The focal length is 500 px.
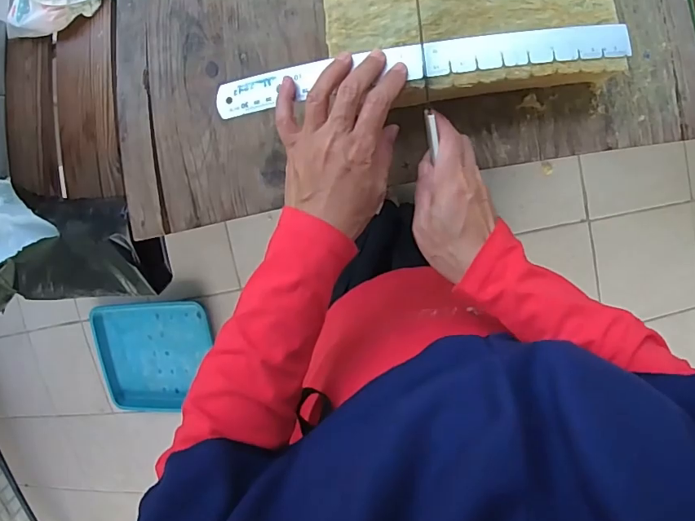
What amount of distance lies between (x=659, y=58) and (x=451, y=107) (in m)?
0.21

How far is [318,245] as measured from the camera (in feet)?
1.13

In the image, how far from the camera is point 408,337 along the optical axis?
403mm

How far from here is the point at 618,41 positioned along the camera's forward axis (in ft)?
1.04

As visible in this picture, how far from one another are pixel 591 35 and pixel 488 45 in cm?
8.2

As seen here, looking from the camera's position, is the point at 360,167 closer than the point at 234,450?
No

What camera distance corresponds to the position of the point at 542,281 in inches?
13.39

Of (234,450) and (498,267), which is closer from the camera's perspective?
(234,450)

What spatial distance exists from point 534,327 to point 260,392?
197 mm

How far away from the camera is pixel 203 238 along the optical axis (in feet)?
4.30

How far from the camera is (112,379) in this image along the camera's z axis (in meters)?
1.36

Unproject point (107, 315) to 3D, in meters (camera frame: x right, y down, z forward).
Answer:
(-0.704, 0.154, 1.314)

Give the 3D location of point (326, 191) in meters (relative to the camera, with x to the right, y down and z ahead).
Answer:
(-0.015, -0.047, 0.344)

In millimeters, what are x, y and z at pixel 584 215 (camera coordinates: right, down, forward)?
(570, -109, 1111)

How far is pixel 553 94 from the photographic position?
15.75 inches

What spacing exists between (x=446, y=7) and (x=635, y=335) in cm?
28.5

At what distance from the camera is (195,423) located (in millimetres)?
322

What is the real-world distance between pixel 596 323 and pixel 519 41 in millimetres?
219

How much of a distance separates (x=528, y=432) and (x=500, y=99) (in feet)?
0.97

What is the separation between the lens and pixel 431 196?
0.36 m
